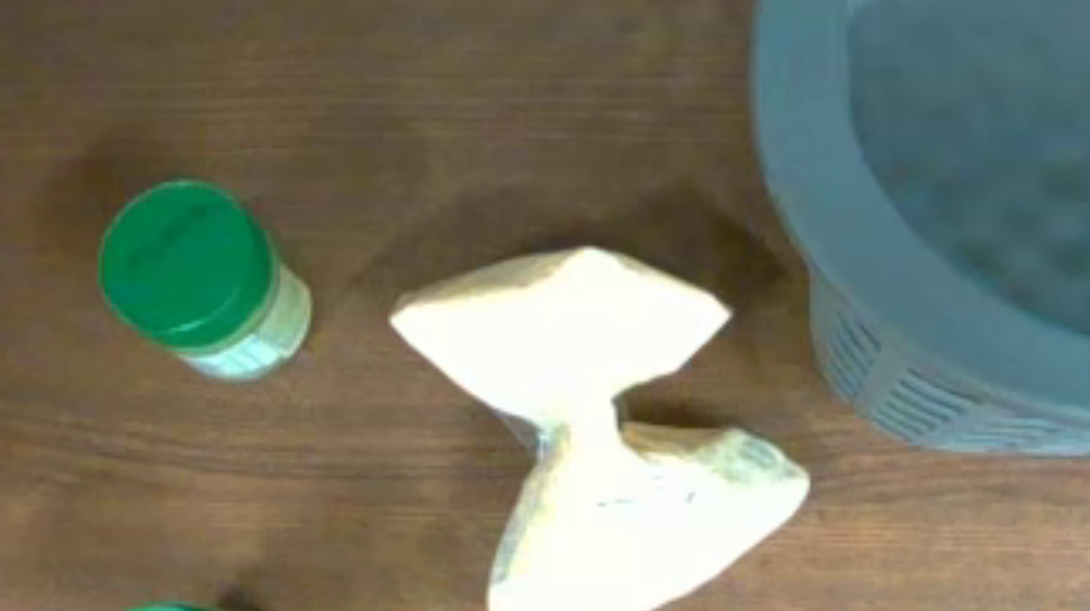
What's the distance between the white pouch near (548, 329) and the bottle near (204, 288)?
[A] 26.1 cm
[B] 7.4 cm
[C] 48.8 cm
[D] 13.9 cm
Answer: D
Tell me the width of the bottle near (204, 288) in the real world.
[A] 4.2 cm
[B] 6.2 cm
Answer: B
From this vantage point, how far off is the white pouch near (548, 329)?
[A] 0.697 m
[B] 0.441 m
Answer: B
